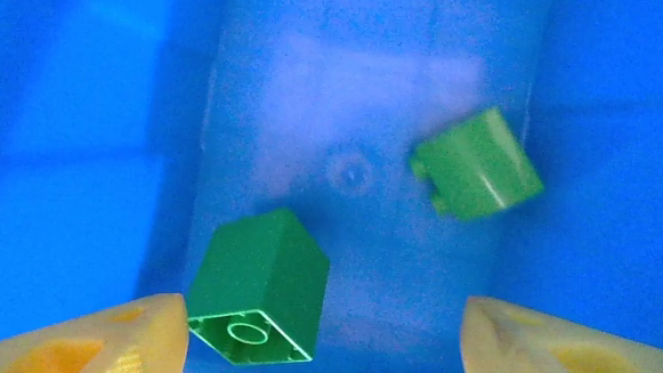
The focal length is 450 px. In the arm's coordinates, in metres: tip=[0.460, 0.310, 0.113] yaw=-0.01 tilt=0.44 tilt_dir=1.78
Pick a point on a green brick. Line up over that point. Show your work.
Green brick: pixel (257, 290)
Where the gripper would land: (346, 231)
Offset right in the image ≈ -0.024 m
Offset up in the image ≈ -0.007 m
Image right, in the arm's axes = (cos(yaw), sin(yaw)) = (cos(-0.01), sin(-0.01)) = (1.000, -0.010)
Image up, in the arm's axes = (-sin(yaw), cos(yaw)) = (0.010, 1.000)
Move = offset right · image right + offset up · image up = -0.024 · (1.000, -0.010) + (-0.007) · (0.010, 1.000) = (-0.024, -0.007) m
Target = tip + move = (0.460, 0.310) + (-0.024, -0.007) = (0.436, 0.303) m
Length of the move = √((-0.024)² + (-0.007)²) = 0.025 m
Lined up before moving (within 0.02 m)? 0.025 ≥ 0.02, so no
